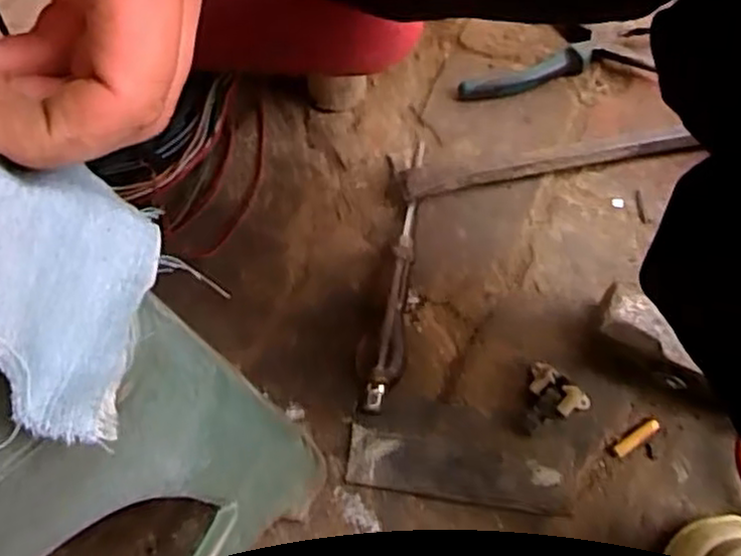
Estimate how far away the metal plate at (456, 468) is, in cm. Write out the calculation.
Endpoints: (349, 453), (564, 490)
Physical size ~ 13.6 cm
Size in the image = sqrt((564 - 349)**2 + (490 - 453)**2) = 218 px
Focal length ~ 750 px
Distance = focal length * physical size / size in the image = 750 * 13.6 / 218 = 46.8 cm
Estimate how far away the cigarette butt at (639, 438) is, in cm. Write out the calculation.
Endpoints: (614, 454), (658, 421)
Physical size ~ 3.5 cm
Size in the image = sqrt((658 - 614)**2 + (454 - 421)**2) = 55 px
Distance = focal length * physical size / size in the image = 750 * 3.5 / 55 = 47.7 cm
